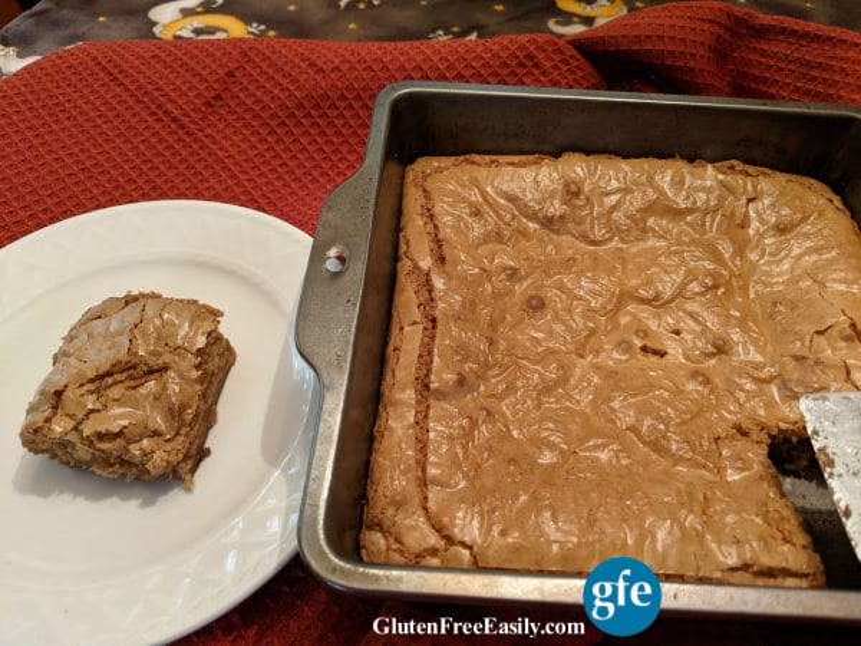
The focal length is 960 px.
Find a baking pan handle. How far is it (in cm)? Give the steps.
Position in the image: (336, 282)
Edges: (325, 391), (353, 175)
Size in pixels = sqrt((353 - 325)^2 + (391 - 175)^2) = 218 px
Physical size: about 9.0 cm
Depth = focal length * physical size / size in pixels = 960 * 9.0 / 218 = 39.6 cm
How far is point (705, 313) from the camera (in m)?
0.422
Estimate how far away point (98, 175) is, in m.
0.555
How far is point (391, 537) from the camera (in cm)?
37.2
